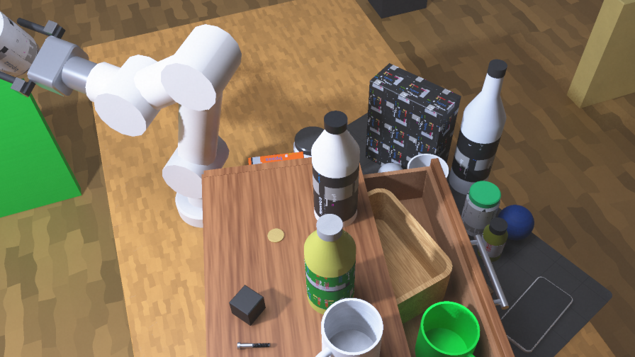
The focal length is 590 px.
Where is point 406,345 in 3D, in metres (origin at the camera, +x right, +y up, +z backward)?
(0.112, -0.211, -0.741)

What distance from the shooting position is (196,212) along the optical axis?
1.14 meters

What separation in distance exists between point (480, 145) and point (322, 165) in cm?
43.3

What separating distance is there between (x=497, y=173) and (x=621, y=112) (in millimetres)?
713

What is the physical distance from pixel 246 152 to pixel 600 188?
5.488 feet

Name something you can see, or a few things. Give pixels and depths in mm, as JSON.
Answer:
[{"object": "bolt", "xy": [251, 345], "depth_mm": 738}, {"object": "jar", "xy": [480, 207], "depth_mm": 1050}, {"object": "bottle", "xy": [329, 263], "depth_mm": 682}]

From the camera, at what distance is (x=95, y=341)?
197.3 cm

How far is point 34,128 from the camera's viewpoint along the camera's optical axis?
6.811 feet

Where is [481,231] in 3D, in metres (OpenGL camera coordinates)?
(0.307, -0.099, -1.099)

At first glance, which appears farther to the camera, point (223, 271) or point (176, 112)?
point (176, 112)

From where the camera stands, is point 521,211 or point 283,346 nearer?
point 283,346

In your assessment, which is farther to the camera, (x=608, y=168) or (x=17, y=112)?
(x=608, y=168)

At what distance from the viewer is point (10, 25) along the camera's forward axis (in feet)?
3.22

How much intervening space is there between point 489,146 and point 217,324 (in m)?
0.60

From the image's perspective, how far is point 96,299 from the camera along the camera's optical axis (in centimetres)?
207.6

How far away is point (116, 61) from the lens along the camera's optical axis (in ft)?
4.92

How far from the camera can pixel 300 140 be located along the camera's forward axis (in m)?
1.13

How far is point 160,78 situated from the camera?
0.89 m
